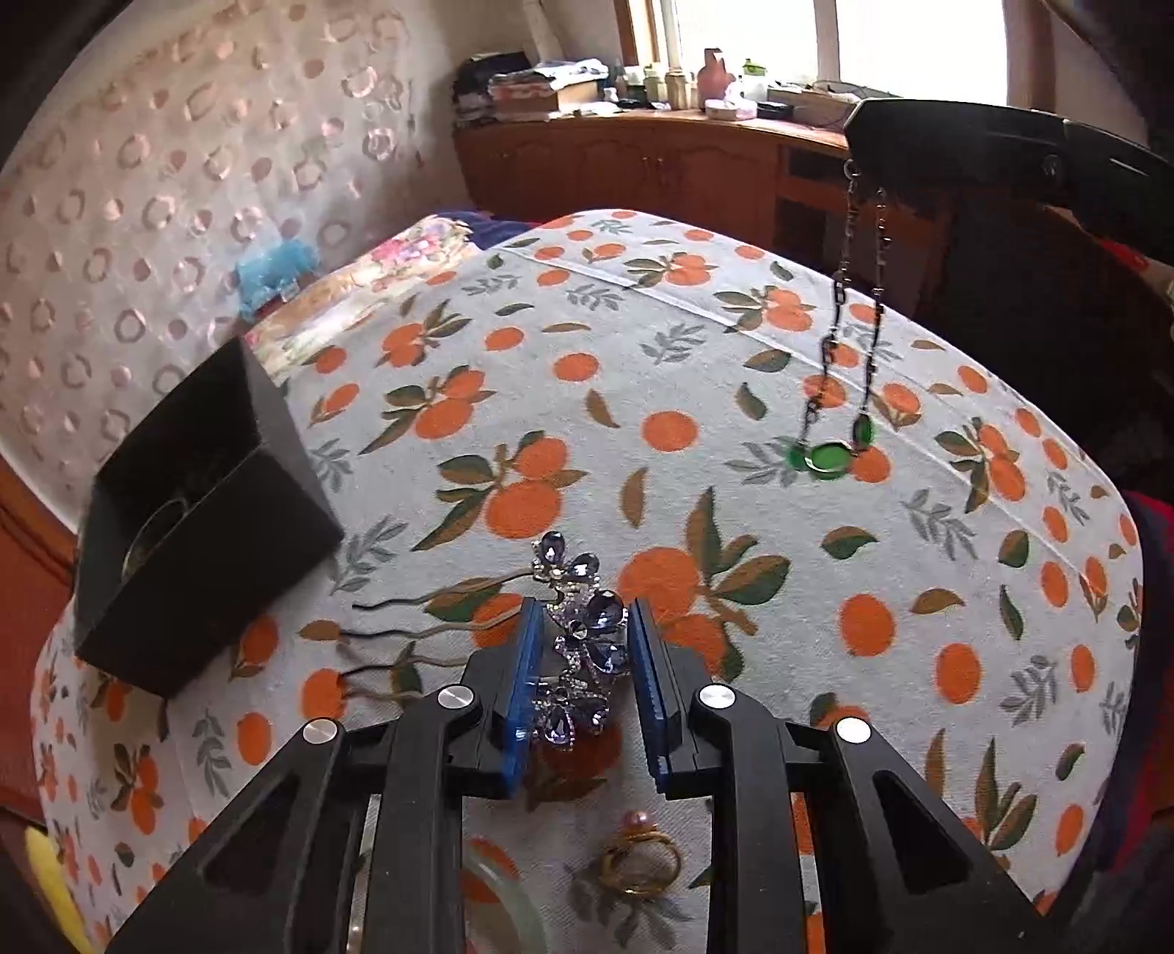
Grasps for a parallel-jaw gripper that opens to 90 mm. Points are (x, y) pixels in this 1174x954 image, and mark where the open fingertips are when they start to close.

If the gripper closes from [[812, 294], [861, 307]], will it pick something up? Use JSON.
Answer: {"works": true}

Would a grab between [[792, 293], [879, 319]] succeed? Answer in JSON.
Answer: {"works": false, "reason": "blocked"}

